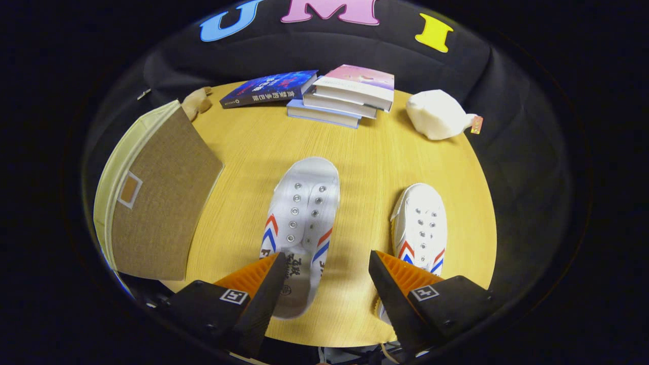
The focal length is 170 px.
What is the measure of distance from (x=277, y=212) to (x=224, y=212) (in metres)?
0.116

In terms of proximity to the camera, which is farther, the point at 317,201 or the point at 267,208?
the point at 267,208

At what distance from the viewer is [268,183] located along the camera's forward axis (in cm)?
26.1

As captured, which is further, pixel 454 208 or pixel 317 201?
pixel 454 208

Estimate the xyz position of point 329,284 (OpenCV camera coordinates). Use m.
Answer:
(0.005, 0.149, 0.175)

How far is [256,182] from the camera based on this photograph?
261 mm

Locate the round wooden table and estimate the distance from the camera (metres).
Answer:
(375, 152), 0.312 metres

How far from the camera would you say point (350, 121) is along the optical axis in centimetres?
33.7

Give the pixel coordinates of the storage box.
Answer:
(151, 203)

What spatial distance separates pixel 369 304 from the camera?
0.155 meters

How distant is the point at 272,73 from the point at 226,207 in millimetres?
696

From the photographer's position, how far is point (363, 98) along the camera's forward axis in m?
0.281

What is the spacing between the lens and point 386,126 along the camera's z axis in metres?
0.368

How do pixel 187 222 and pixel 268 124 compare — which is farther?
pixel 268 124

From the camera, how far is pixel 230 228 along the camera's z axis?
8.39 inches

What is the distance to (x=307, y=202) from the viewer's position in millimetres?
191

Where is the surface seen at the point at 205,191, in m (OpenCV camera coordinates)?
(-0.203, 0.016, 0.231)

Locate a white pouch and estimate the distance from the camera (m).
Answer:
[436,114], 0.275 m

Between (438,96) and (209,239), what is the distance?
56.8 cm

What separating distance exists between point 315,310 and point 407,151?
36.8cm
